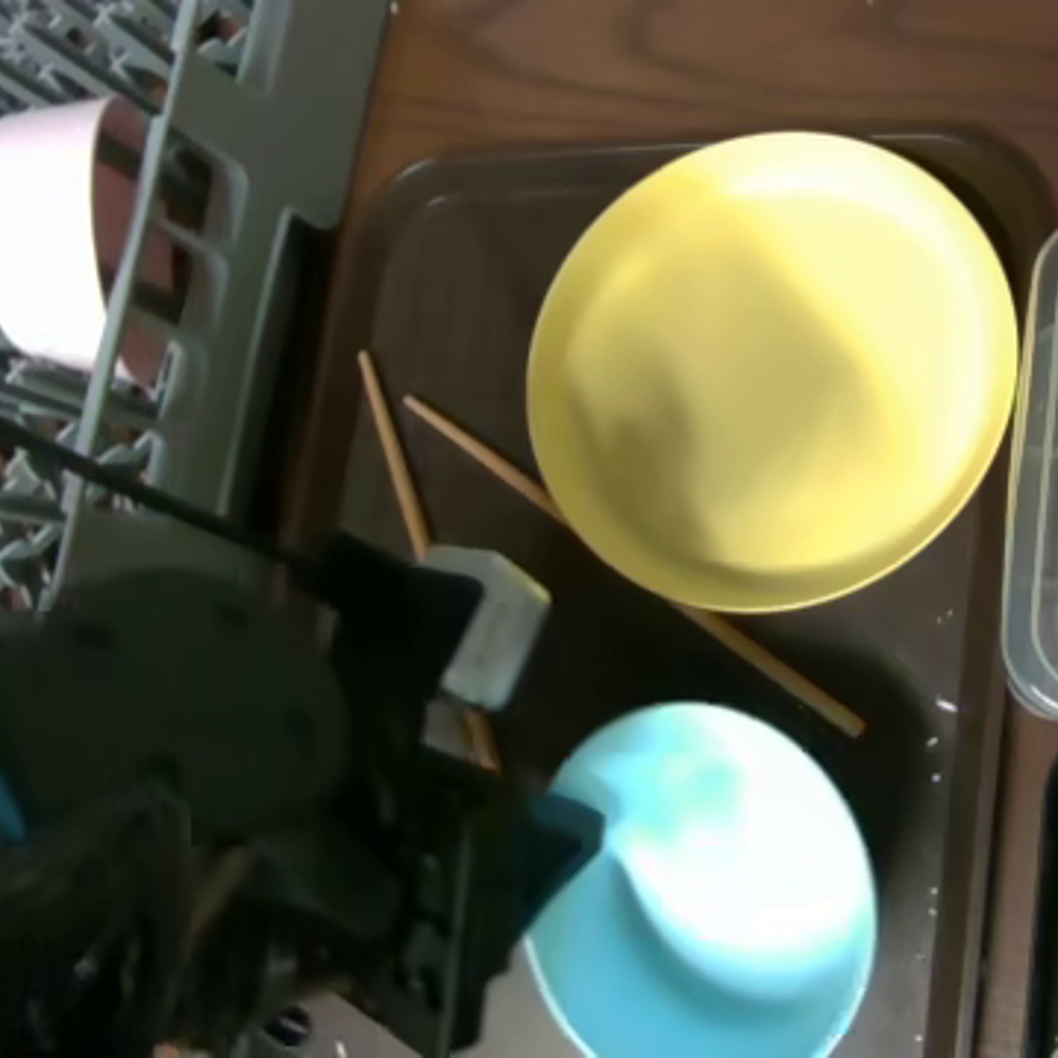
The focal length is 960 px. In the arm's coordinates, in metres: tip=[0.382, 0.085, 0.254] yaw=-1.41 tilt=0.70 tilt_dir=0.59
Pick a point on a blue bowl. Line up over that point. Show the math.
Blue bowl: at (703, 941)
Spot straight below the gripper: (899, 761)
Error right in the image ≈ -0.066 m
Error up in the image ≈ -0.061 m
Image right, in the arm's axes = (cos(yaw), sin(yaw)) = (cos(-1.41), sin(-1.41)) = (0.160, -0.987)
Image up, in the arm's axes = (-sin(yaw), cos(yaw)) = (0.987, 0.160)
Move = error right × image right + error up × image up = -0.066 × (0.160, -0.987) + (-0.061) × (0.987, 0.160) = (-0.071, 0.055) m
Goal = tip + move = (0.382, 0.085) + (-0.071, 0.055) = (0.311, 0.140) m
Distance to move = √((-0.071)² + 0.055²) = 0.090 m
Lined up already (within 0.02 m)? 0.090 ≥ 0.02, so no
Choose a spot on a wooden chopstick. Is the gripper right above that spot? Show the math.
Wooden chopstick: at (715, 627)
Spot straight below the gripper: (899, 761)
Error right in the image ≈ -0.065 m
Error up in the image ≈ 0.048 m
Image right, in the arm's axes = (cos(yaw), sin(yaw)) = (cos(-1.41), sin(-1.41)) = (0.160, -0.987)
Image up, in the arm's axes = (-sin(yaw), cos(yaw)) = (0.987, 0.160)
Move = error right × image right + error up × image up = -0.065 × (0.160, -0.987) + 0.048 × (0.987, 0.160) = (0.037, 0.072) m
Goal = tip + move = (0.382, 0.085) + (0.037, 0.072) = (0.419, 0.157) m
Distance to move = √(0.037² + 0.072²) = 0.081 m
Lined up (within 0.02 m)? 0.081 ≥ 0.02, so no
